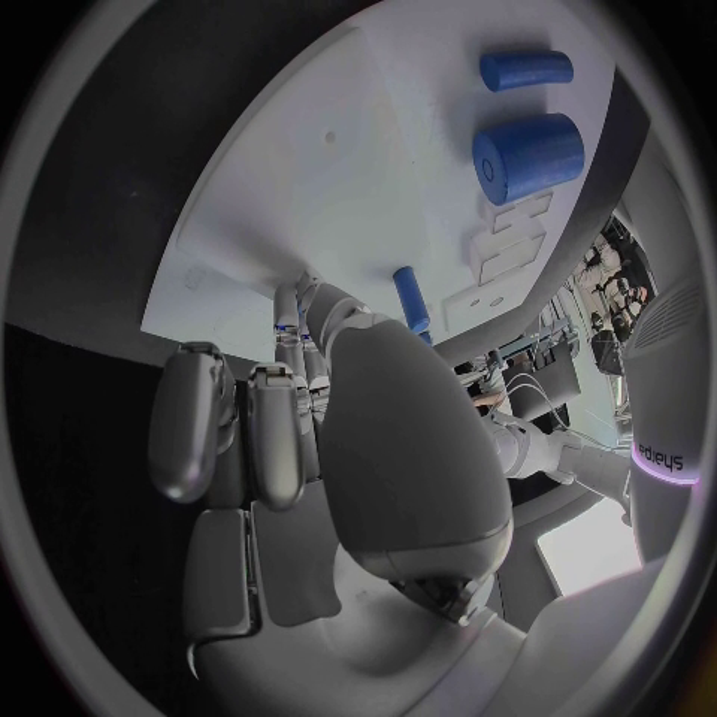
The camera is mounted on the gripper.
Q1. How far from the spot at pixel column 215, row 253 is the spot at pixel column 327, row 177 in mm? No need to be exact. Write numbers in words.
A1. Seventy-three millimetres.

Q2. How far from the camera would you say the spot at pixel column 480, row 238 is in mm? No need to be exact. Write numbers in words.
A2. One hundred thirty-four millimetres.

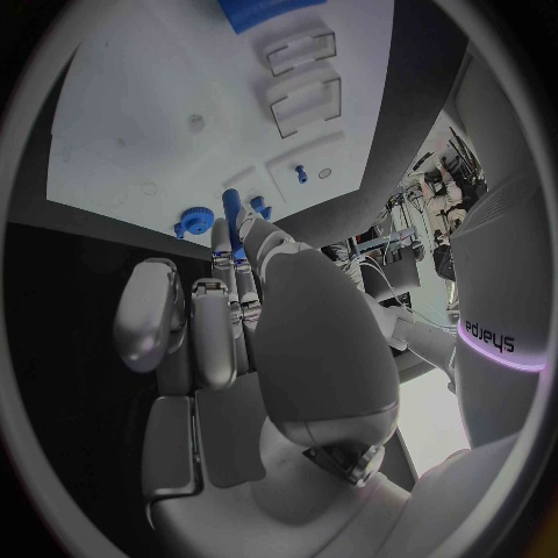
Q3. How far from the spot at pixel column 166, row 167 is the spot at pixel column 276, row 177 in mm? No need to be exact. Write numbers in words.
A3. One hundred fifty-one millimetres.

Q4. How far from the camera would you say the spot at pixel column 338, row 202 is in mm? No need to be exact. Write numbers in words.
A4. Three hundred fifty-seven millimetres.

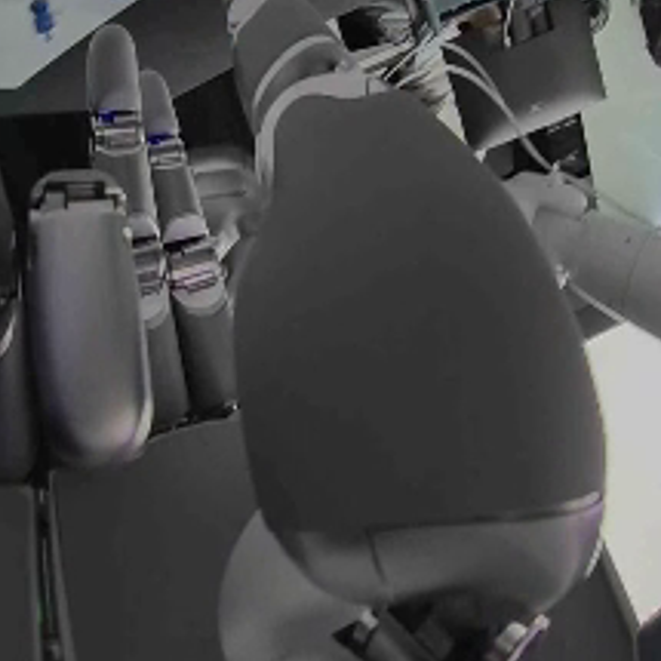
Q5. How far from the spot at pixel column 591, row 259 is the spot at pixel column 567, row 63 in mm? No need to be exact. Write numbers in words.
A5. One thousand one hundred eighty-two millimetres.

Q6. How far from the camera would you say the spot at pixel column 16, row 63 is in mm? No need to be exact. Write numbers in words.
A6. Two hundred thirty-eight millimetres.

